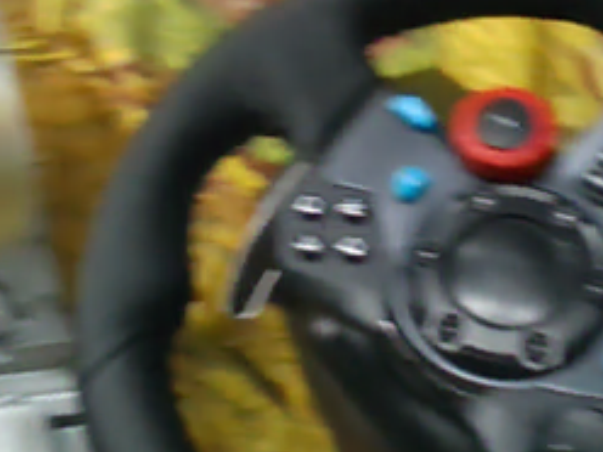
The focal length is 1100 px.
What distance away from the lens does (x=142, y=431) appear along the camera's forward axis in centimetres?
32.6

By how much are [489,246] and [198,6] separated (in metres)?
0.349

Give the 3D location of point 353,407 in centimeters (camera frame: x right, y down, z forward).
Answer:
(2.0, 6.7, 41.3)

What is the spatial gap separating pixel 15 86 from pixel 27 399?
0.771 ft

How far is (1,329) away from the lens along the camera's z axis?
0.763 m

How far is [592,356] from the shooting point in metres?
0.329

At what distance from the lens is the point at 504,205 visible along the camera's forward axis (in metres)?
0.357

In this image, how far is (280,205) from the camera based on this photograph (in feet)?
1.224

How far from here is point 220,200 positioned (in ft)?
2.114

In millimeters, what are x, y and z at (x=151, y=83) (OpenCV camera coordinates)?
(-88, -84, 660)

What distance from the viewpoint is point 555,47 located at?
1.632 feet

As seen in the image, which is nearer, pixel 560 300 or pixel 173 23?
pixel 560 300

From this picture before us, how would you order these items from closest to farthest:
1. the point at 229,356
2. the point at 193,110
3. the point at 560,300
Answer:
the point at 560,300, the point at 193,110, the point at 229,356

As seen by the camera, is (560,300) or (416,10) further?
(416,10)

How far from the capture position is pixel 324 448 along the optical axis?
623mm

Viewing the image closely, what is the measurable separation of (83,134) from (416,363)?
37.3 cm

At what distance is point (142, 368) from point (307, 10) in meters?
0.140

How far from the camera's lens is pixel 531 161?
358mm

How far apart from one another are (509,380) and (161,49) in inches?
15.43

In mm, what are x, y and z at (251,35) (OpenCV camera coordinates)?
(-18, -68, 392)

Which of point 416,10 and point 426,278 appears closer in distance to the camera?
point 426,278

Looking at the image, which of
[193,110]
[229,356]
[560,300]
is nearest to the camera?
[560,300]

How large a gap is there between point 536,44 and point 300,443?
0.881 ft
